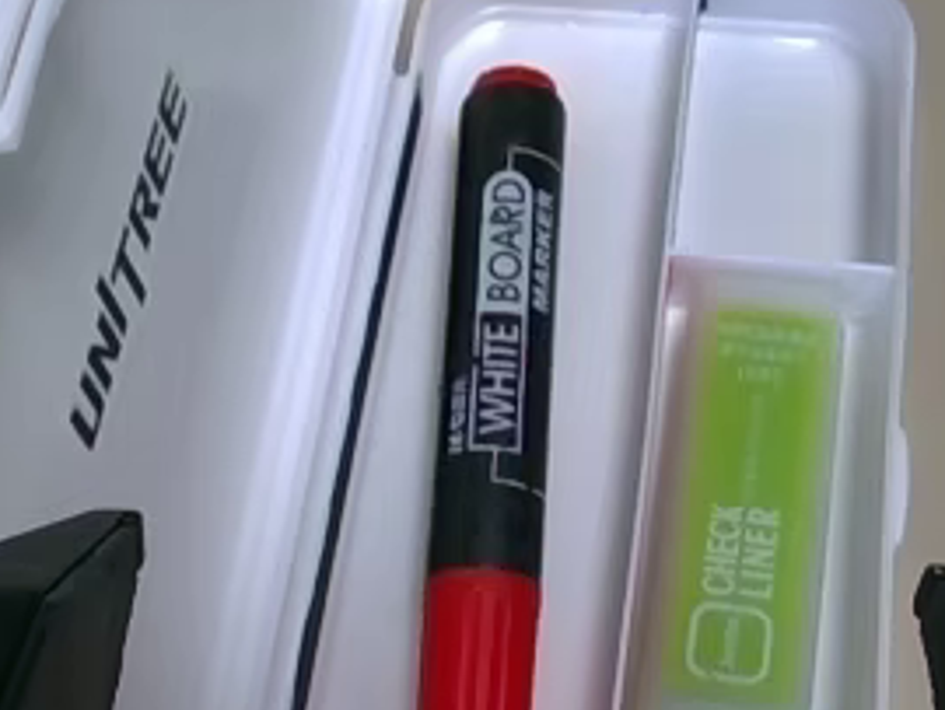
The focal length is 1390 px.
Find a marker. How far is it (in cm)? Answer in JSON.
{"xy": [488, 508], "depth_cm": 21.0}
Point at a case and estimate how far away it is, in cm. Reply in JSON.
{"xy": [152, 292], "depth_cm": 18.7}
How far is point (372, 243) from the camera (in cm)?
23.2
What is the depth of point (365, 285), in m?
0.23
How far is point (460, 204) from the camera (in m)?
0.23
